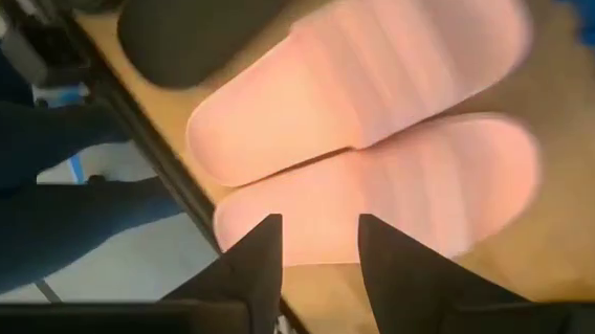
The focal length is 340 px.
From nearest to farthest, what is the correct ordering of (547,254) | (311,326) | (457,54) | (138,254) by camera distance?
(457,54) → (547,254) → (311,326) → (138,254)

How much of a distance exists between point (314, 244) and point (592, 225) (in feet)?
0.668

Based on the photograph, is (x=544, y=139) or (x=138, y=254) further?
(x=138, y=254)

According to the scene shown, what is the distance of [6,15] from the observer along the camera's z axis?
0.266m

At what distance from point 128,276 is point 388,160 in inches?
52.19

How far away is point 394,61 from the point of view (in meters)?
0.218

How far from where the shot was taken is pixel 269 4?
234 mm

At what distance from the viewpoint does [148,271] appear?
1251 mm

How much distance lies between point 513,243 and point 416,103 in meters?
0.142

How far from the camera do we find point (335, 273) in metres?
0.316

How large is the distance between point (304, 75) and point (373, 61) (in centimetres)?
4.9

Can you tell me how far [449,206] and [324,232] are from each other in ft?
0.319

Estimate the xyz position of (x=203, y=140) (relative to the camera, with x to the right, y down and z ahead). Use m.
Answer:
(-0.077, -0.022, 0.279)

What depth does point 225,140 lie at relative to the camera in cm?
27.6

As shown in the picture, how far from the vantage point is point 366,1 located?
0.211m

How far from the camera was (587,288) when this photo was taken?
0.837ft

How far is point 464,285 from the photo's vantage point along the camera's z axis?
0.060m

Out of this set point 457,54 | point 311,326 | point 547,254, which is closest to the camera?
point 457,54

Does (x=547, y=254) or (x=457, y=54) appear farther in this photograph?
(x=547, y=254)

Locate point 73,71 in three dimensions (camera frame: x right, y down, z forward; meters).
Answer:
(-0.182, -0.078, 0.273)

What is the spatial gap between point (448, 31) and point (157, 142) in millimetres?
247

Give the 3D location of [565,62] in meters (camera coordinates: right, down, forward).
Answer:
(0.176, -0.069, 0.223)
